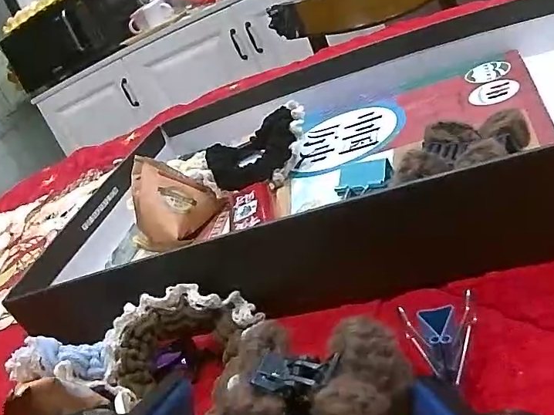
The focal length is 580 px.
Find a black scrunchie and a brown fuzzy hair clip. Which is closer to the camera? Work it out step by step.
Black scrunchie: pixel (238, 167), depth ≈ 32.6 cm
Brown fuzzy hair clip: pixel (282, 411), depth ≈ 13.7 cm
Comparison: 13.7 < 32.6
Closer: brown fuzzy hair clip
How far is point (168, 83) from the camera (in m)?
1.924
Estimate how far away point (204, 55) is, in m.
1.848
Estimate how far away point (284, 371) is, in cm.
14.2
